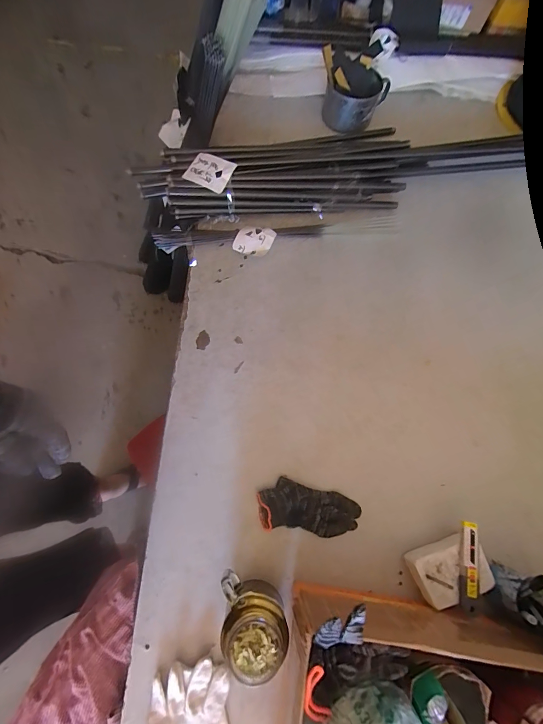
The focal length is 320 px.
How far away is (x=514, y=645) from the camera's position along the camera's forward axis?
1.339 feet

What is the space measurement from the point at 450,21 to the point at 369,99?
457mm

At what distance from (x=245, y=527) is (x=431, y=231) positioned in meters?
0.734

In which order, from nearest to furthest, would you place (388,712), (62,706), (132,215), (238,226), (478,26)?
(388,712)
(62,706)
(238,226)
(478,26)
(132,215)

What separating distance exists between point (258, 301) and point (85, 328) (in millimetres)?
862

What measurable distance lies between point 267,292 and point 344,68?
61.4 cm

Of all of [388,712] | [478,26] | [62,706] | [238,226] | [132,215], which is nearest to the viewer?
[388,712]

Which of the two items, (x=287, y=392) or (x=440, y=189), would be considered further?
(x=440, y=189)

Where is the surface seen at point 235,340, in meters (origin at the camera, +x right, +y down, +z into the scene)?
(-0.074, -0.043, 0.657)

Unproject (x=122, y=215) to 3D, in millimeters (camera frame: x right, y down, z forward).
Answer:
(-644, -634, 1404)

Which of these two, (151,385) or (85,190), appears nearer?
(151,385)

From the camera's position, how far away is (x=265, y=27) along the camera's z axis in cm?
84.1

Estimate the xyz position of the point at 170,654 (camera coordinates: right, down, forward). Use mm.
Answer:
(-151, 436, 484)

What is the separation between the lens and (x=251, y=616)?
40.9 centimetres

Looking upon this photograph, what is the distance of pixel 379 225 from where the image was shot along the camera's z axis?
0.748 meters

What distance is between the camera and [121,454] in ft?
3.747

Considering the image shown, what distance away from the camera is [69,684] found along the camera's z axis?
1.639ft

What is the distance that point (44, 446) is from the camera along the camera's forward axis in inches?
14.93

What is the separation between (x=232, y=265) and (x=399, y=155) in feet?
1.567

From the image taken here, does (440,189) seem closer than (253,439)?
No

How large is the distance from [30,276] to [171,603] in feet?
4.414

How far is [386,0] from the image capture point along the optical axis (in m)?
0.887

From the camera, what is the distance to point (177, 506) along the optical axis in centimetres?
55.4
